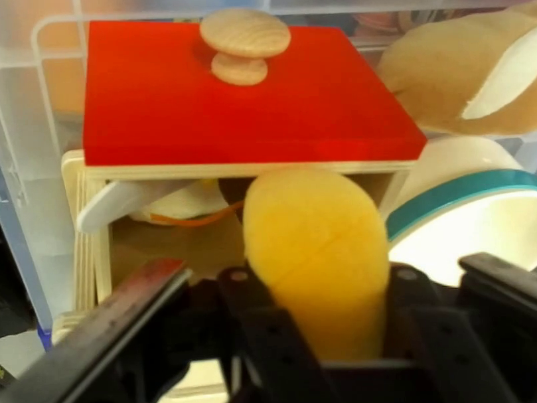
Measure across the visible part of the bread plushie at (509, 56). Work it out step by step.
True size ~ 5.6 cm
Edges: (500, 11), (526, 132)
Apparent size = sqrt((526 - 500)**2 + (132 - 11)**2) = 124 px
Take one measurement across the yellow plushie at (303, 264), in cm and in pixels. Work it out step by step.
True size ~ 3.7 cm
Edges: (252, 267), (388, 261)
Apparent size = sqrt((388 - 252)**2 + (267 - 261)**2) = 136 px
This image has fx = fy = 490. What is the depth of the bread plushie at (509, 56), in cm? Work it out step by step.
Depth = focal length * true size / apparent size = 490 * 5.6 / 124 = 22.1 cm
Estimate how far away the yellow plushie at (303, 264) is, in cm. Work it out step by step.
Depth = focal length * true size / apparent size = 490 * 3.7 / 136 = 13.3 cm
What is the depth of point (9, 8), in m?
0.206
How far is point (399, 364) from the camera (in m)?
0.094
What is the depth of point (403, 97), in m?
0.226
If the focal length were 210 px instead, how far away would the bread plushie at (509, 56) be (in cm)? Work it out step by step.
Depth = focal length * true size / apparent size = 210 * 5.6 / 124 = 9.5 cm
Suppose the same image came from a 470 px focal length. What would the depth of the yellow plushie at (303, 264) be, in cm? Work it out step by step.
Depth = focal length * true size / apparent size = 470 * 3.7 / 136 = 12.8 cm
